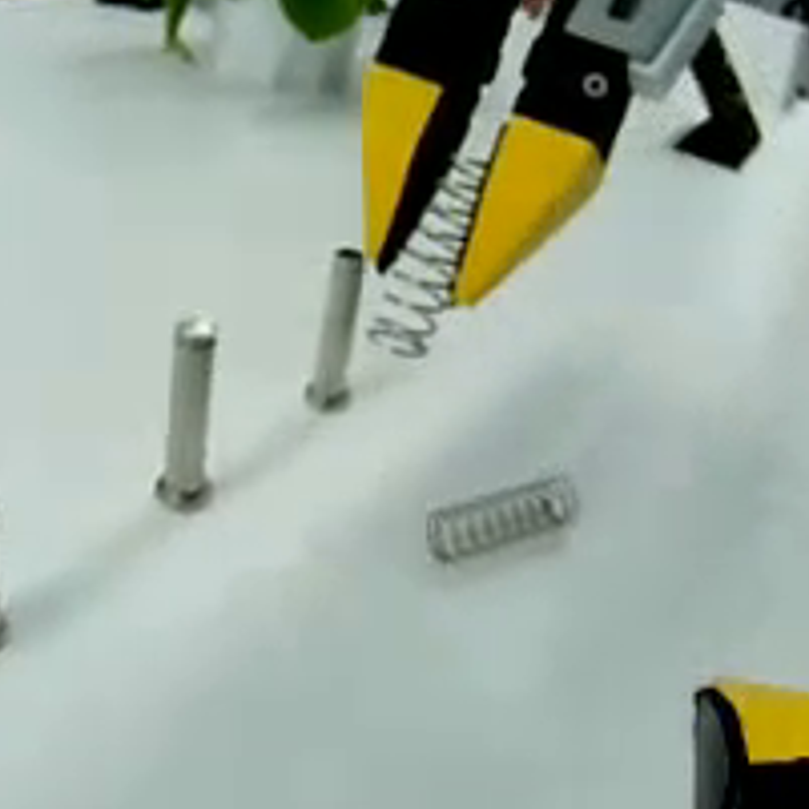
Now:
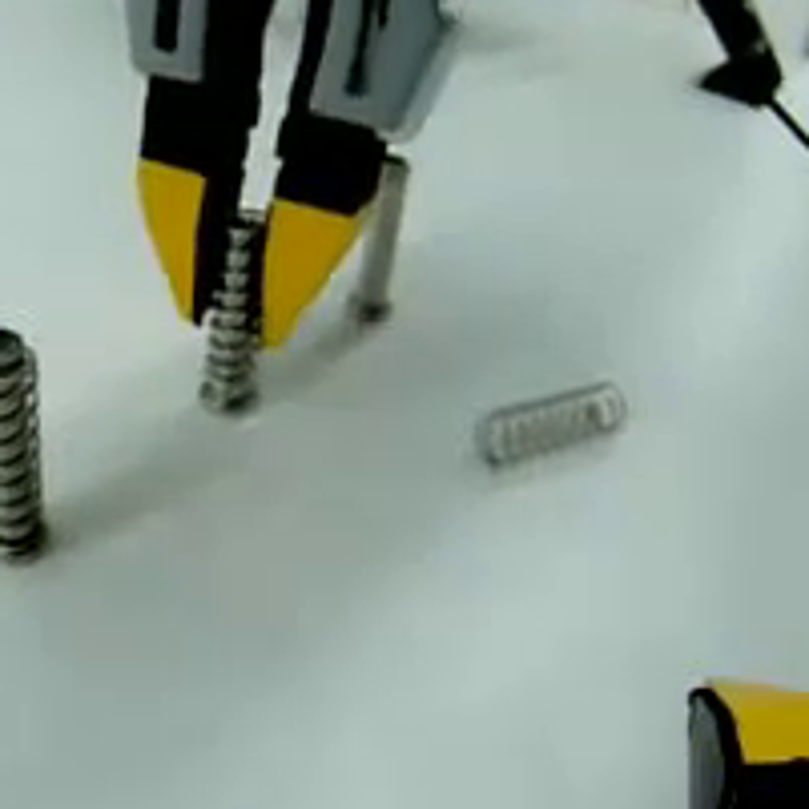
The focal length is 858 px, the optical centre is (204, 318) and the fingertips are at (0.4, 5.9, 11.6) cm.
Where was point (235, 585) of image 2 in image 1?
[182, 683]
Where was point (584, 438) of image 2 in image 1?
[535, 533]
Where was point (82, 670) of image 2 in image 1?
[44, 752]
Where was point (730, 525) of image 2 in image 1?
[680, 616]
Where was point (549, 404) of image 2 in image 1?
[498, 500]
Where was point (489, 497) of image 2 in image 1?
[439, 592]
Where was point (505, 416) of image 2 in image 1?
[453, 514]
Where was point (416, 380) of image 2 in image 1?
[370, 471]
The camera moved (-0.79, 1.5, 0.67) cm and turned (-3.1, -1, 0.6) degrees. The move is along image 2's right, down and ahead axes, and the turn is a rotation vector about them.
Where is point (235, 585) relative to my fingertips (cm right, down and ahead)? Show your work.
In image 1: (182, 683)
Lens distortion: too large to triangulate
Depth by eye ≈ 19.8 cm
Right of the camera ≈ 0.7 cm
Down from the camera ≈ 6.4 cm
Offset = (right, down, depth) − fingertips = (0.7, 6.4, 19.8) − (0.4, 5.9, 11.6) = (0.3, 0.5, 8.2) cm
Would the fingertips close on that exact spot? no
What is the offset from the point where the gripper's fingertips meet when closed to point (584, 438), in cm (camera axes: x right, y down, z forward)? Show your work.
In image 1: (535, 533)
Lens distortion: too large to triangulate
Depth by eye ≈ 25.3 cm
Right of the camera ≈ 12.1 cm
Down from the camera ≈ 3.8 cm
Offset = (right, down, depth) − fingertips = (12.1, 3.8, 25.3) − (0.4, 5.9, 11.6) = (11.7, -2.1, 13.7) cm
Would the fingertips close on that exact spot? no
